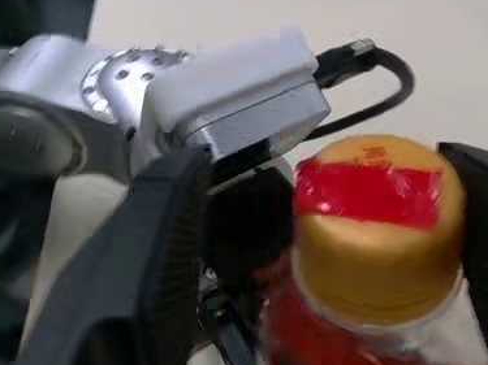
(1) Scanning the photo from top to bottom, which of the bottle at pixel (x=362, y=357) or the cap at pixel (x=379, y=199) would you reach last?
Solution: the bottle
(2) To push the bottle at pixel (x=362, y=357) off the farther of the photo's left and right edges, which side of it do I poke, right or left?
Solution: right
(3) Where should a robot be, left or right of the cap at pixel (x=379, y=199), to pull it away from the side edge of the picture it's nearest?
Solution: left
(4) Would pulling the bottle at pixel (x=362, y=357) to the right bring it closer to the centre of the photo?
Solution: no
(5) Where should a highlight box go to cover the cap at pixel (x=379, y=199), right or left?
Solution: right
